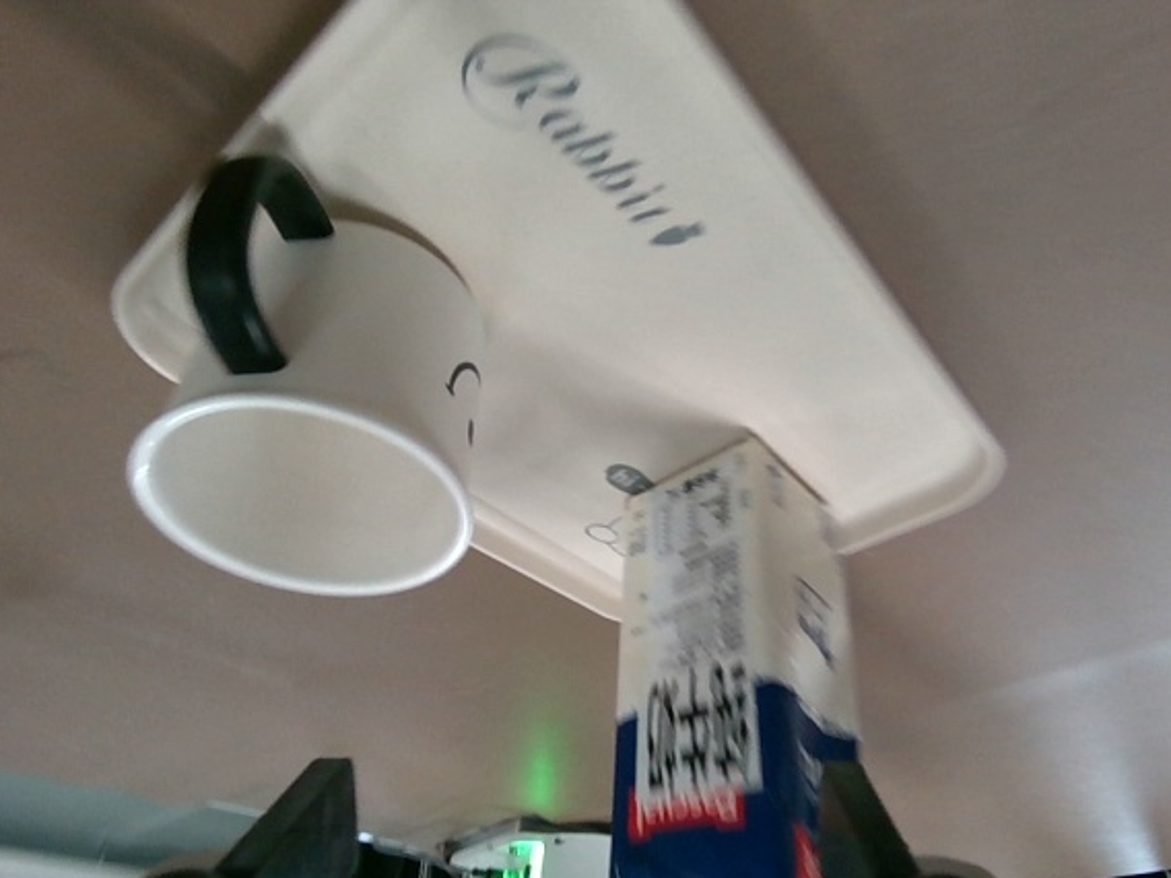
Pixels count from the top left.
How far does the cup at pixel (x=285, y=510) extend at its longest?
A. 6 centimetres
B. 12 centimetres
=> B.
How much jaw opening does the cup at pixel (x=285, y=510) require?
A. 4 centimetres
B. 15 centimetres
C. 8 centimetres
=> C.
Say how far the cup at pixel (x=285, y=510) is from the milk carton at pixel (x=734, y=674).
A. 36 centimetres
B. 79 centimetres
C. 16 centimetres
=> C.
